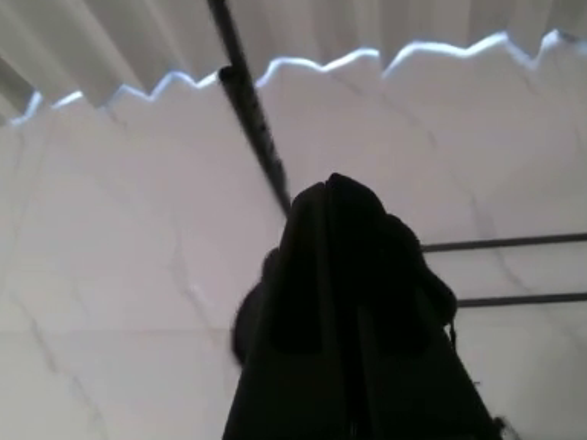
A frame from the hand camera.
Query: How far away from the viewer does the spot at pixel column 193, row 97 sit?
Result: About 1581 millimeters from the camera.
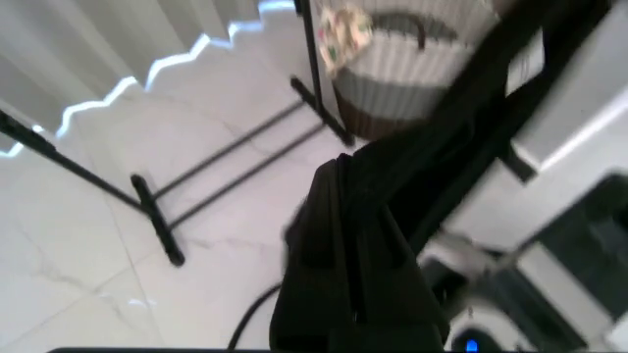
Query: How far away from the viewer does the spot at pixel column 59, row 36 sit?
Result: About 1152 millimeters from the camera.
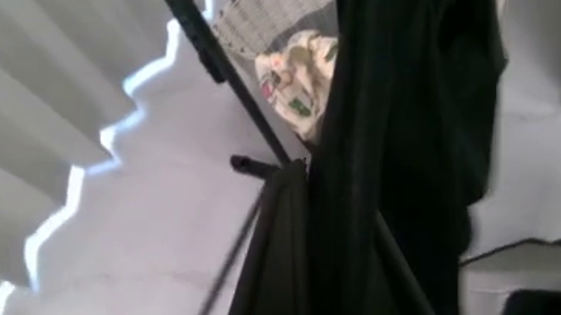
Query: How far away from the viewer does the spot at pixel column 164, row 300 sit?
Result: About 1210 millimeters from the camera.
